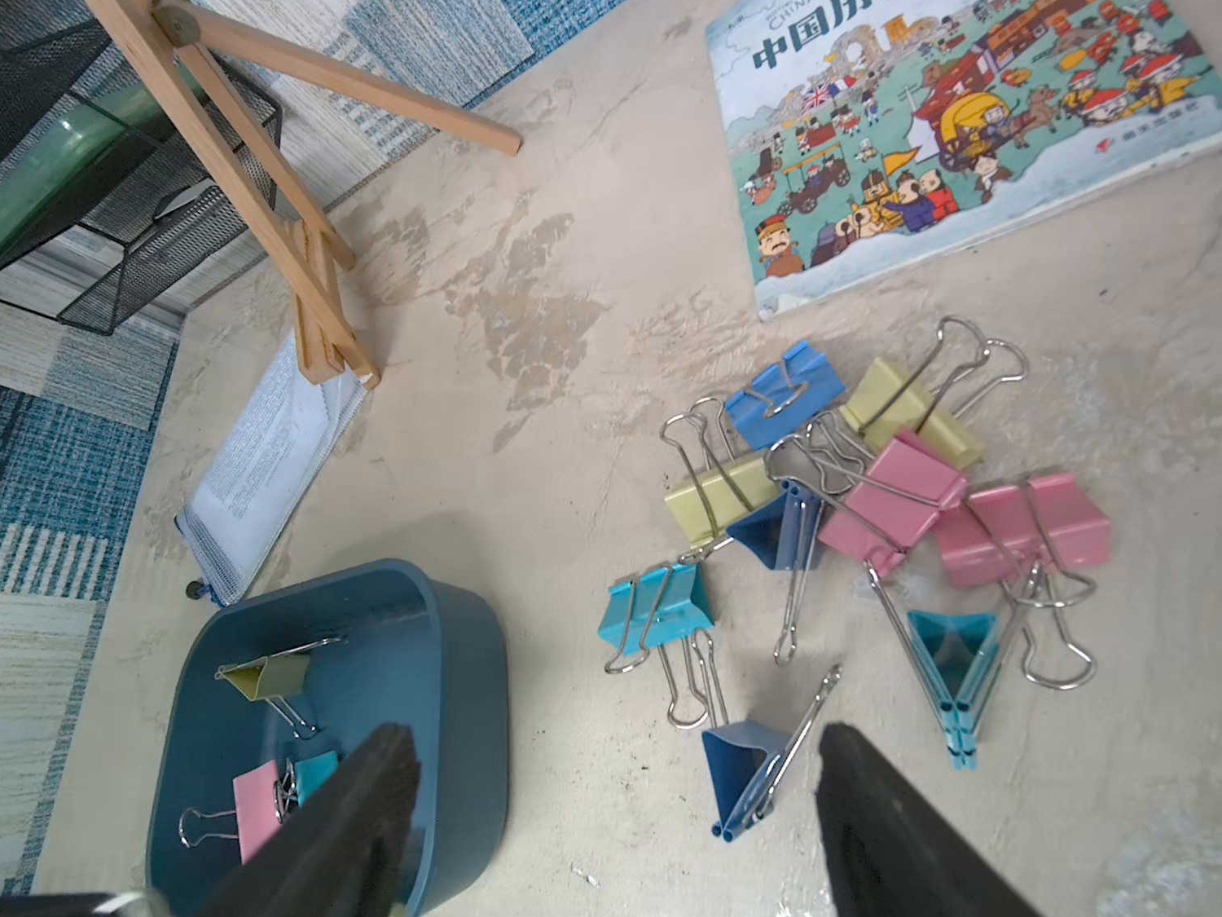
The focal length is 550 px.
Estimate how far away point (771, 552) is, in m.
0.22
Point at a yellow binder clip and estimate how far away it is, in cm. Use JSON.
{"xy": [892, 403], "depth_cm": 23.5}
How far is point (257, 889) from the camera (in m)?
0.06
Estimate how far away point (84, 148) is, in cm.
40.9
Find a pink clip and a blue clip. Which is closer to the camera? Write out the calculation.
Pink clip: at (1076, 525), depth ≈ 18.6 cm
Blue clip: at (794, 389), depth ≈ 23.5 cm
Depths: 18.6 < 23.5
Answer: pink clip
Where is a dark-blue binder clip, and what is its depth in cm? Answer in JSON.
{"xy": [756, 766], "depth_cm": 20.9}
